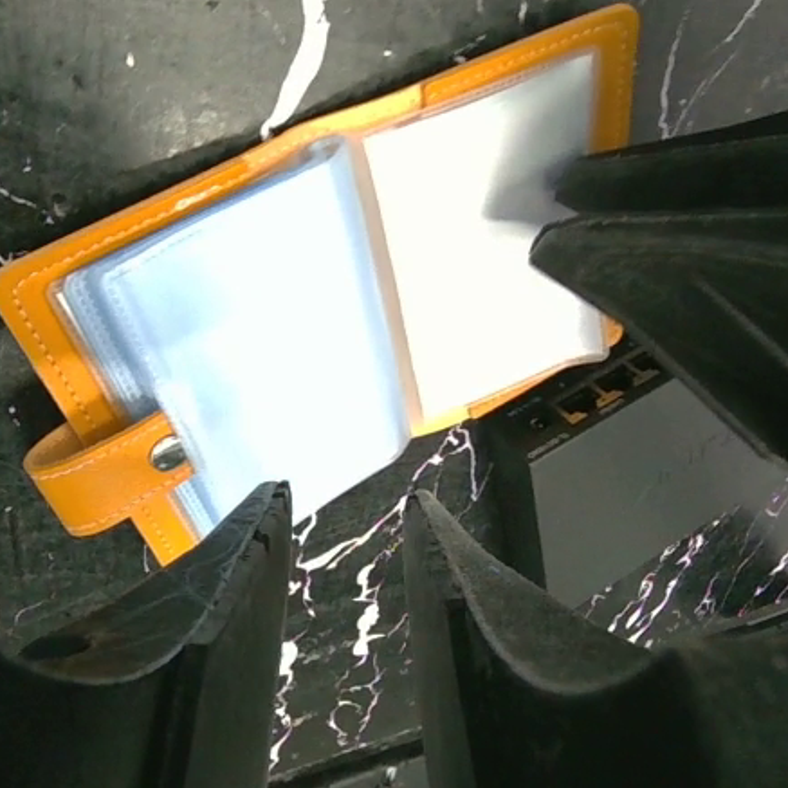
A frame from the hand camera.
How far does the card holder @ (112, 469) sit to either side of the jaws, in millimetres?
Something like 51 millimetres left.
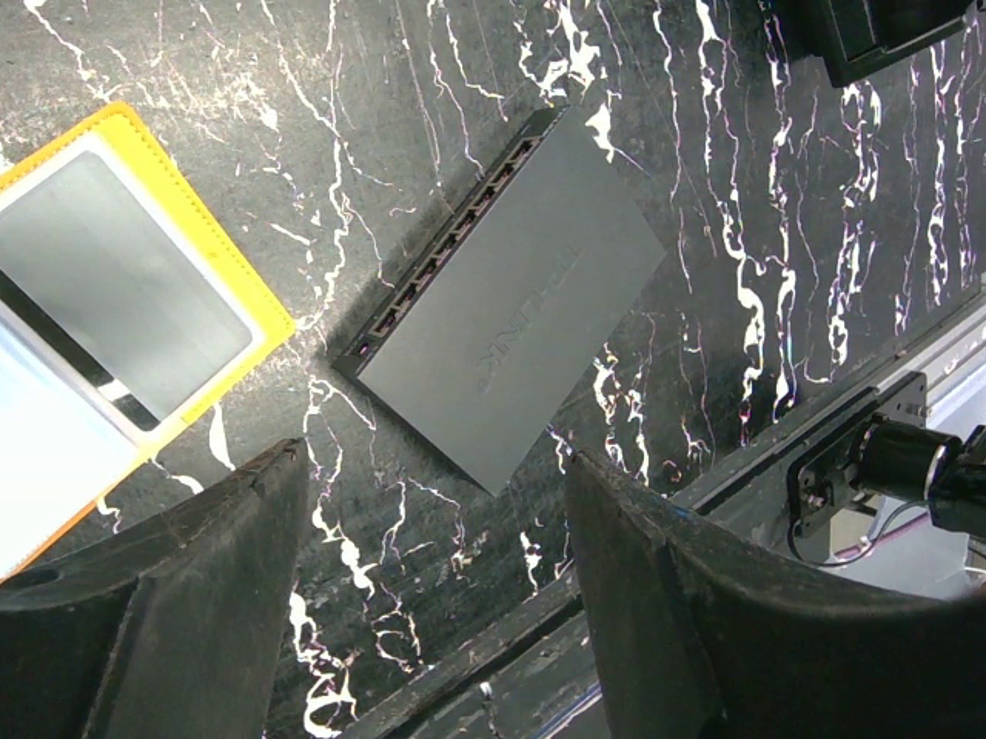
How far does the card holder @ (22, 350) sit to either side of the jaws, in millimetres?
Something like 137 millimetres left.
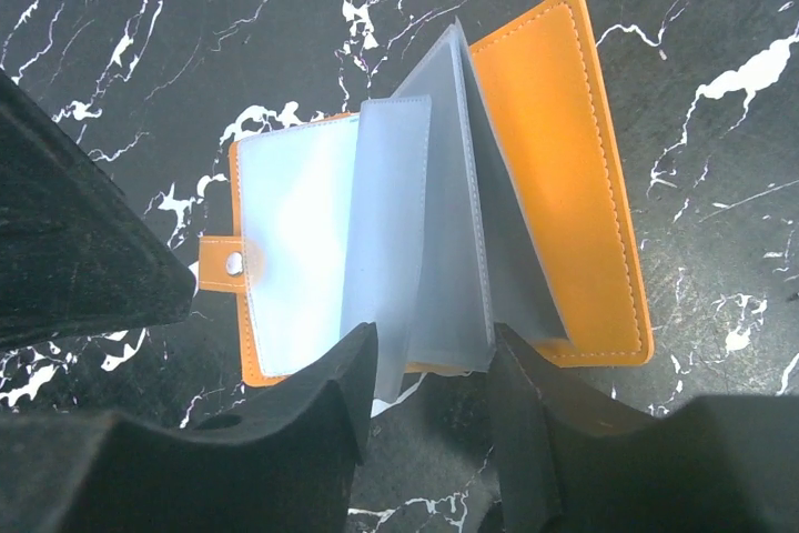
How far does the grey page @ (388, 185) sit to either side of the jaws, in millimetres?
Something like 13 millimetres left.
